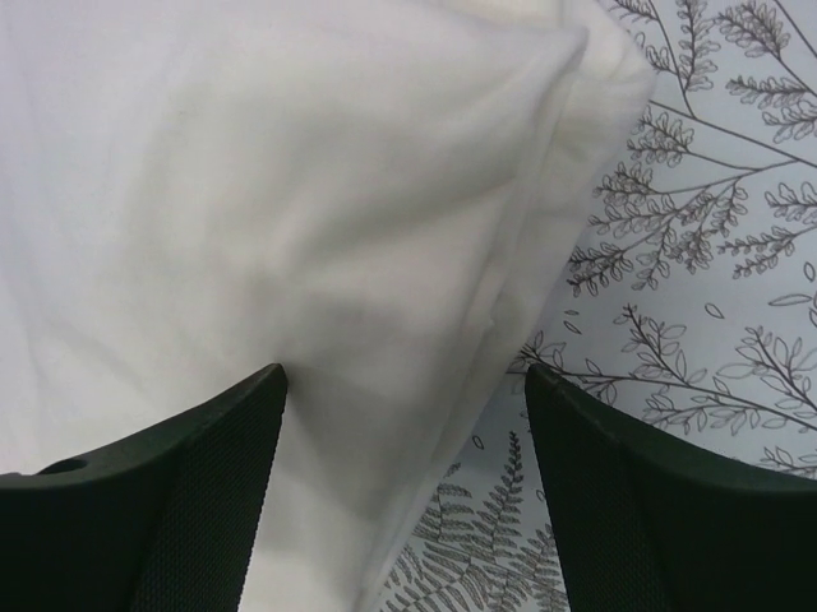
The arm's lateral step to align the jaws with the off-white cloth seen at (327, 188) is 1.8 cm to the left.
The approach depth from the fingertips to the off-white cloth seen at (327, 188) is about 1.9 cm.
